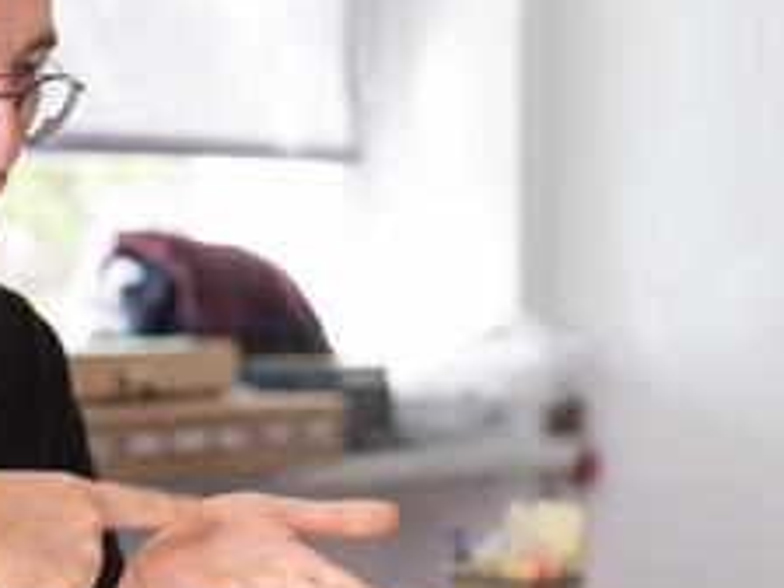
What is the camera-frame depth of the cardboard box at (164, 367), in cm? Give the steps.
Edges: (70, 375), (240, 365)
Real size across the view ~ 21.0 cm
Apparent size = sqrt((240 - 70)**2 + (375 - 365)**2) = 170 px
Focal length ~ 3180 px
Depth = focal length * real size / apparent size = 3180 * 21.0 / 170 = 392.8 cm
